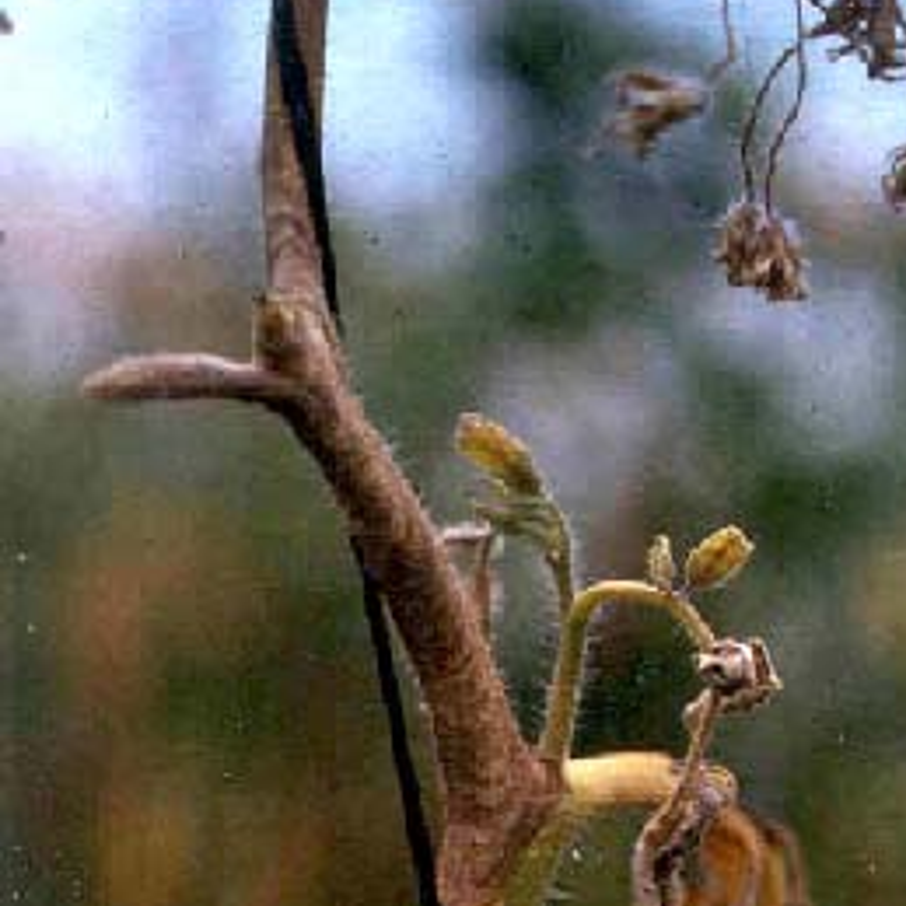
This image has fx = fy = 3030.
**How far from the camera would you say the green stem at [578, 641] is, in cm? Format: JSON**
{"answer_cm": 35.0}

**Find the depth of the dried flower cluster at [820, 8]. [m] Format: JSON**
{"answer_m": 0.370}

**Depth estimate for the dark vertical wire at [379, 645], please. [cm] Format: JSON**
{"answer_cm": 35.2}

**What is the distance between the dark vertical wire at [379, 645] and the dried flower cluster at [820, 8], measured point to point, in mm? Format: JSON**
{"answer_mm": 95}

